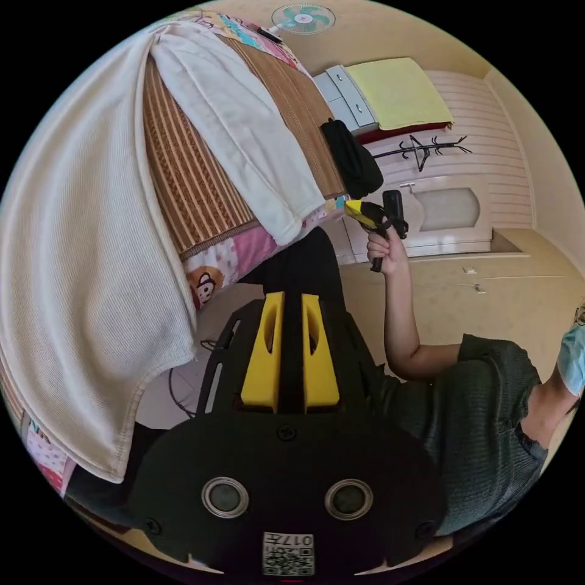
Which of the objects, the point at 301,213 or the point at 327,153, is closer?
the point at 301,213

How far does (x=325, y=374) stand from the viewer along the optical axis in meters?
0.072

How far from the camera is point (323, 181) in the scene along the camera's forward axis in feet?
1.751

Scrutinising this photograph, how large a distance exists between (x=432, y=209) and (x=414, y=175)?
0.531 meters

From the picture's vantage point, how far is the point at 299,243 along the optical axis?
1.560 feet

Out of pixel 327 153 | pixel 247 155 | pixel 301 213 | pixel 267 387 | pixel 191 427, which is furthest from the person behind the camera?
pixel 327 153

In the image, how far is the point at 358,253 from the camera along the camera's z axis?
2766mm

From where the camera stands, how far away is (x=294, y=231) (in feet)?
1.064

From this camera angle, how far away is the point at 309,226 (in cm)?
46.5

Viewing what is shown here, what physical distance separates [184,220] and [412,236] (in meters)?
2.768

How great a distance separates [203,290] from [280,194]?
0.834 feet

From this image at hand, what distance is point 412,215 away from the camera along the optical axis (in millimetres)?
1905

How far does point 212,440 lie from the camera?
0.041m

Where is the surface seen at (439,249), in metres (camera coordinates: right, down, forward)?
(2.137, -0.740, 1.941)

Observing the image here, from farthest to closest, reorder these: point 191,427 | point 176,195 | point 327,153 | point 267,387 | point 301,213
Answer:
point 327,153 → point 301,213 → point 176,195 → point 267,387 → point 191,427

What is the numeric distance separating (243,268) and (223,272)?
4.6cm

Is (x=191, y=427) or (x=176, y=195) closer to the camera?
(x=191, y=427)

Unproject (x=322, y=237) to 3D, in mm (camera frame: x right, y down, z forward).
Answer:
(87, -199, 526)

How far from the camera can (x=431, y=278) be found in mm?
1200

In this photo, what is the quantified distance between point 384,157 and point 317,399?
8.722ft

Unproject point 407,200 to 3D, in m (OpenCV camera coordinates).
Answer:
(1.525, -1.351, 1.809)

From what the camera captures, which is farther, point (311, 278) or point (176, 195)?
point (311, 278)
